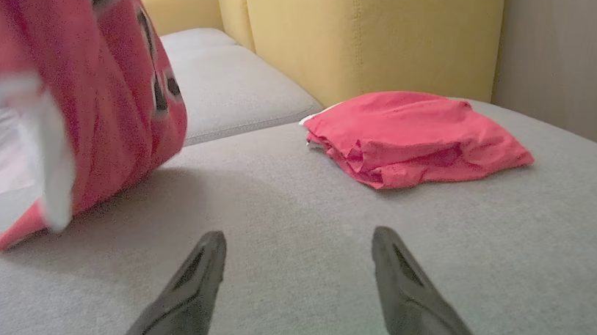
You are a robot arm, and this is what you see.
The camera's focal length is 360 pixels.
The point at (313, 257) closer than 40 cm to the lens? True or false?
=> true
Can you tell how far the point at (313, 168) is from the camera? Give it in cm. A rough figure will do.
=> about 36 cm
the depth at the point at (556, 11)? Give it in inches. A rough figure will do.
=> about 24 in
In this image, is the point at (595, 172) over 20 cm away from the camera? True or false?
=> true
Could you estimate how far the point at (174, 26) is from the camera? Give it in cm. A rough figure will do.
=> about 275 cm
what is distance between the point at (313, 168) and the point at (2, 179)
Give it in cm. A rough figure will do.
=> about 190 cm
